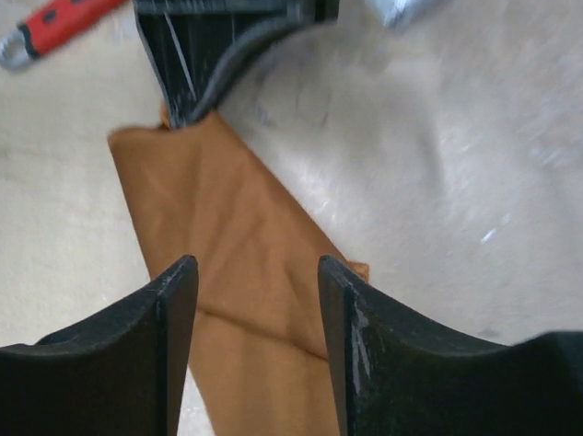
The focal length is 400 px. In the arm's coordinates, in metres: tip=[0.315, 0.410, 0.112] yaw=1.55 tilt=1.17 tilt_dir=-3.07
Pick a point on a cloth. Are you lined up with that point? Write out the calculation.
Cloth: at (215, 211)
Where the gripper would land if lowered vertically: (288, 283)
Error right in the picture: about -0.045 m
Error up in the picture: about 0.046 m
Picture right, in the arm's axes = (cos(yaw), sin(yaw)) = (cos(1.55), sin(1.55)) = (0.021, 1.000)
Picture up, in the arm's axes = (-sin(yaw), cos(yaw)) = (-1.000, 0.021)
Move = error right * picture right + error up * picture up = -0.045 * (0.021, 1.000) + 0.046 * (-1.000, 0.021) = (-0.047, -0.044) m
Target = tip + move = (0.315, 0.410) + (-0.047, -0.044) = (0.268, 0.366) m
Distance to move = sqrt((-0.047)^2 + (-0.044)^2) = 0.064 m
Lined up (within 0.02 m)? 0.064 >= 0.02, so no
